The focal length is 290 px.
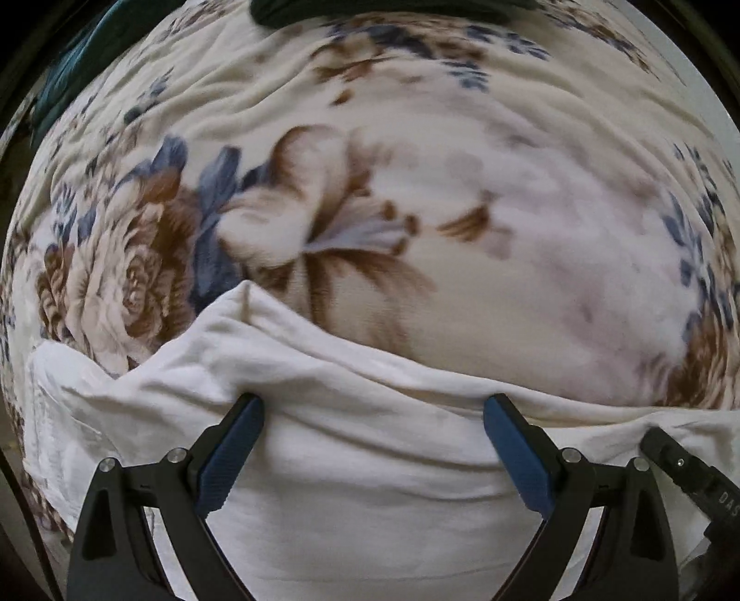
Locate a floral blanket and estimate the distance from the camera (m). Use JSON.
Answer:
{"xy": [416, 184], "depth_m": 0.109}

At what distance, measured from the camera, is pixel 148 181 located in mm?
129

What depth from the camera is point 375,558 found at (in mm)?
97

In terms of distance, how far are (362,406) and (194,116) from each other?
0.694 ft

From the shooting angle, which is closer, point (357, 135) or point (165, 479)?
point (165, 479)

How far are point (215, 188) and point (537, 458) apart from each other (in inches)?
7.10

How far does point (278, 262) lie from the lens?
0.368 feet

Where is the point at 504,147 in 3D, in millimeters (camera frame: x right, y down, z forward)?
(62, -79, 107)

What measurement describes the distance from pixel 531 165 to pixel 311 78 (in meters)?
0.132

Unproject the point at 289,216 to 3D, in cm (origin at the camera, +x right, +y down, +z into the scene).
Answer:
(-3.6, -4.2, 11.4)

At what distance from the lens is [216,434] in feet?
0.255

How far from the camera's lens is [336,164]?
114 millimetres

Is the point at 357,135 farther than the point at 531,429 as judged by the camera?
Yes

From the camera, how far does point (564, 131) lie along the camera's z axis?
4.09 inches

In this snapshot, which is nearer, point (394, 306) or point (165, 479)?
point (165, 479)

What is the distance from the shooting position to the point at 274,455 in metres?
0.103

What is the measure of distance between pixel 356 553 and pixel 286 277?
0.132m

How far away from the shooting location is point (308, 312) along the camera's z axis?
109 millimetres
